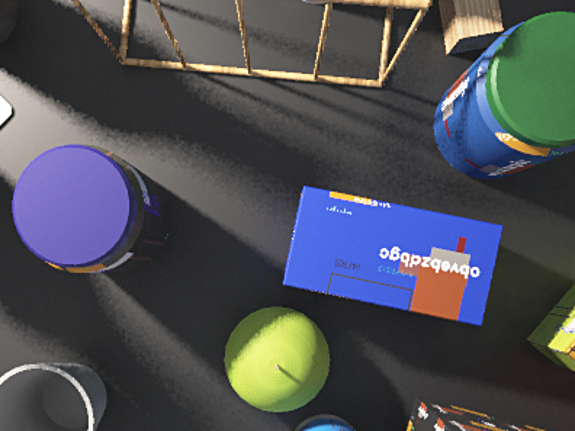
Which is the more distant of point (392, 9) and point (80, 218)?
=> Point (392, 9).
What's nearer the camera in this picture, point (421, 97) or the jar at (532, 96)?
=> The jar at (532, 96).
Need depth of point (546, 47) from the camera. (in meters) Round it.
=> Roughly 0.41 m.
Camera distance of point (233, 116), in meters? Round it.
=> Roughly 0.54 m.
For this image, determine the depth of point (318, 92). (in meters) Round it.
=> Roughly 0.55 m.
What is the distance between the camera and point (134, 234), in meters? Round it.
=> Roughly 0.42 m.
